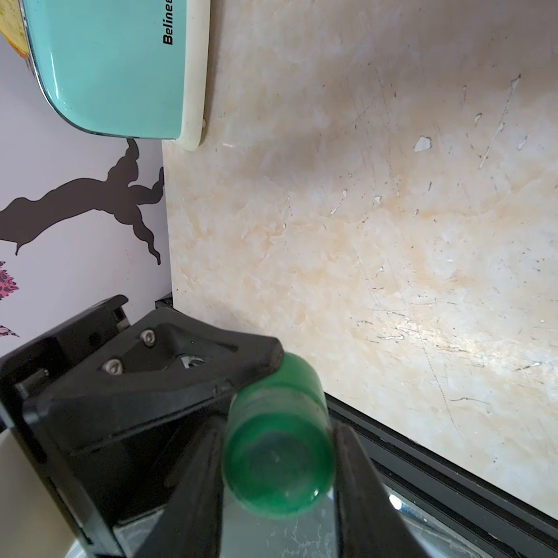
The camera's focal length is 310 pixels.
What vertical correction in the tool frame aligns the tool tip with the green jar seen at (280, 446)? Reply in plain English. Move 9 millimeters up.
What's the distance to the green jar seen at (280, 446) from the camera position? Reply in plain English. Somewhere near 86 millimeters.
